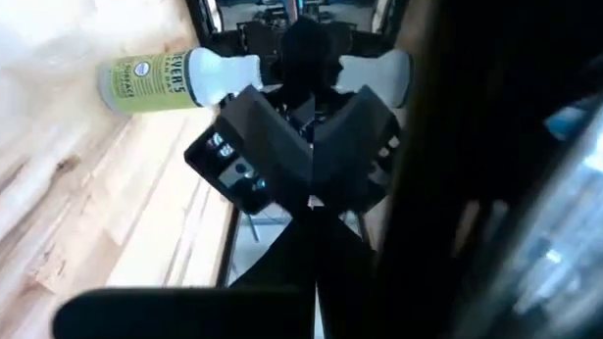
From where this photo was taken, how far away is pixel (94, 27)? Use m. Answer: 0.356
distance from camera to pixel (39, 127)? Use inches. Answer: 11.1
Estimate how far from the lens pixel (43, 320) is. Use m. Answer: 0.274
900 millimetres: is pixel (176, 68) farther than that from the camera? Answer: Nope
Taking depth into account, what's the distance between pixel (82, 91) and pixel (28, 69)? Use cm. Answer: 6.2
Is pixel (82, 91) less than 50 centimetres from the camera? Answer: Yep
